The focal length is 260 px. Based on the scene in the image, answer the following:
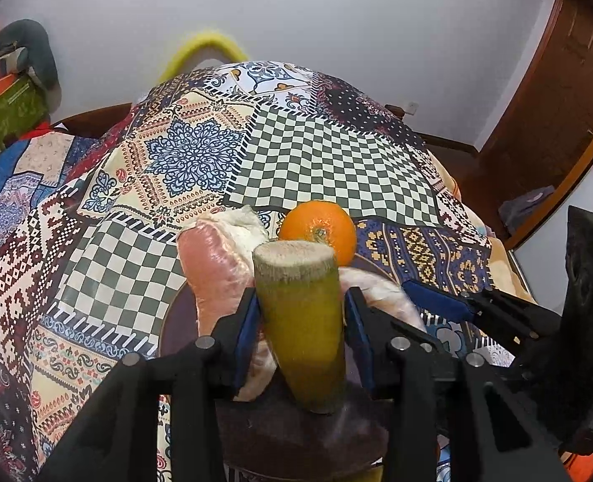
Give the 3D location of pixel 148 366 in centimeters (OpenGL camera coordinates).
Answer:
(-4.7, -4.0, -6.5)

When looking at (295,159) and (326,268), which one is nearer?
(326,268)

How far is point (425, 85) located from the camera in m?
1.25

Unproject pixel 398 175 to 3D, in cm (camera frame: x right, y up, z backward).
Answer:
(14.2, 9.1, -32.9)

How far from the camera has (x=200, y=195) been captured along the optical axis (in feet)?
0.85

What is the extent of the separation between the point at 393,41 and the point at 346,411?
5.038 feet

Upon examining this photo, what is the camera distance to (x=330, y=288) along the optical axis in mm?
99

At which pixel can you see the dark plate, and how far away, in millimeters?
(287, 440), 126 millimeters

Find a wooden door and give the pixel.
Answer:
(554, 106)

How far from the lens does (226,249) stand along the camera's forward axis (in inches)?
5.32

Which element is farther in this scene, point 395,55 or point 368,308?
point 395,55

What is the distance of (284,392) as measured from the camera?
5.77 inches

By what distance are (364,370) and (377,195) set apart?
0.835 ft

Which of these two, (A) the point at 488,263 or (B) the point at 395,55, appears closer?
(A) the point at 488,263

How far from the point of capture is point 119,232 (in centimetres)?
19.3

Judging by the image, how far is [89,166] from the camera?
297mm

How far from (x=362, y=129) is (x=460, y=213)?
0.21 meters

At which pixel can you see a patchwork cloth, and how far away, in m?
(328, 168), 0.318 m

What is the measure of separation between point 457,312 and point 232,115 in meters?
0.35

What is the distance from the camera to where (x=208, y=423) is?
4.7 centimetres
